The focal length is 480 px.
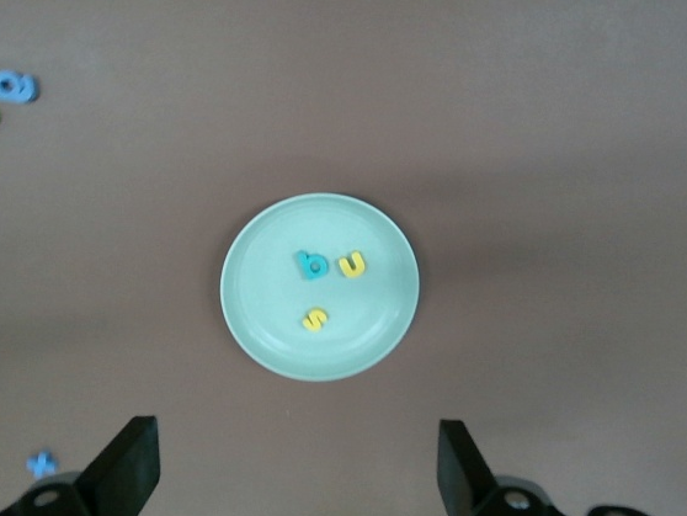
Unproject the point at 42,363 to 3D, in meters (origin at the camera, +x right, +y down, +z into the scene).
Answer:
(-0.317, 0.112, 0.492)

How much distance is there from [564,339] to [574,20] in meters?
0.34

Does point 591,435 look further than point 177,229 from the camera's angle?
Yes

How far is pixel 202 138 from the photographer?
0.44 meters

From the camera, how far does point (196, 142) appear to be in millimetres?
444

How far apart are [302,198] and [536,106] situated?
24.9 cm

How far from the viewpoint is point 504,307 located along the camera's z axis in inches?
20.95

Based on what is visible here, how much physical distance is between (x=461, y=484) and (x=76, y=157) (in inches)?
17.61

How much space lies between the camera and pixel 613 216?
514mm

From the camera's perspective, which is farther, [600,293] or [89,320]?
[600,293]

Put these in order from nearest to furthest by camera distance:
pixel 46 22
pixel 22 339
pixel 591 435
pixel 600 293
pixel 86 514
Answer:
pixel 86 514 < pixel 46 22 < pixel 22 339 < pixel 600 293 < pixel 591 435

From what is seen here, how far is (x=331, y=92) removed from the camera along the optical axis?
445 mm

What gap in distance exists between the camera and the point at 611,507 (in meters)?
0.10

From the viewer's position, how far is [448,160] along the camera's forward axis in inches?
18.76

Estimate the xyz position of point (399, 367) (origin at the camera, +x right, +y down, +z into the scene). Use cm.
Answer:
(6.3, 12.4, 54.0)

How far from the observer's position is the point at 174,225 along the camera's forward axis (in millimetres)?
465

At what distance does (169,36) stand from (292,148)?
0.14m

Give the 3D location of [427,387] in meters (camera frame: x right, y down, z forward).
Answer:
(0.097, 0.149, 0.552)

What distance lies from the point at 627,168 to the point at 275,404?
1.499 ft

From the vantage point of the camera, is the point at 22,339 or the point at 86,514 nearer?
the point at 86,514

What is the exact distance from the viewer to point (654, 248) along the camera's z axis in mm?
531

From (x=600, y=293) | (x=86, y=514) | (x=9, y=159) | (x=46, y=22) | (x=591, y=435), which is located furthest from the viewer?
(x=591, y=435)

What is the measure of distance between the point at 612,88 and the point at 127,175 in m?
0.48
